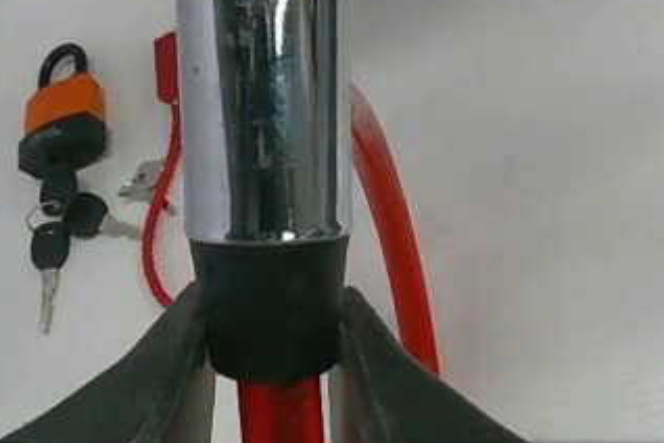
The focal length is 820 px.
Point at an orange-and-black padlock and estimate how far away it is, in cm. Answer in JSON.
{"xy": [65, 134], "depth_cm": 39.2}
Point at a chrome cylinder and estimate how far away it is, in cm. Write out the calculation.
Pixel: (266, 78)
Edge pixels: (180, 100), (347, 94)
Apparent size = sqrt((347 - 180)^2 + (100 - 94)^2) = 167 px
Actual size ≈ 2.3 cm
Distance = focal length * actual size / apparent size = 820 * 2.3 / 167 = 11.3 cm
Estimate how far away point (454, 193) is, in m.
0.313
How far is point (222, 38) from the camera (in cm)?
10.5
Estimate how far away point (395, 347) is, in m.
0.109
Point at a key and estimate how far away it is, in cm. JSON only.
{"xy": [51, 241], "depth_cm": 39.8}
